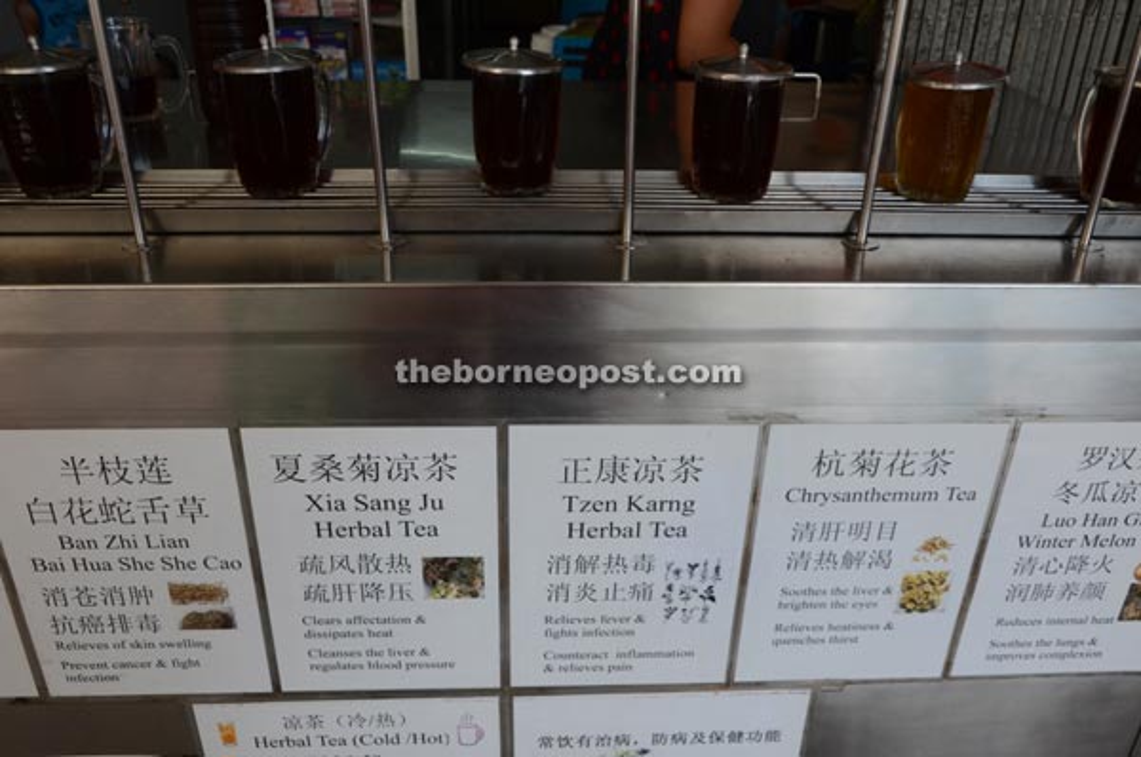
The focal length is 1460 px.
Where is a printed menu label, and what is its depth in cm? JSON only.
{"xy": [864, 548], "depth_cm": 129.5}
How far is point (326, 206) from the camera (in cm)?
123.3
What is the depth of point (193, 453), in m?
1.213
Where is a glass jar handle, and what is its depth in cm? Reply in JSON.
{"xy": [1084, 128], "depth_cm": 123.9}
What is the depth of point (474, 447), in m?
1.218
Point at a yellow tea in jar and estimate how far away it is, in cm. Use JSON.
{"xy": [944, 130], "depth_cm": 118.6}
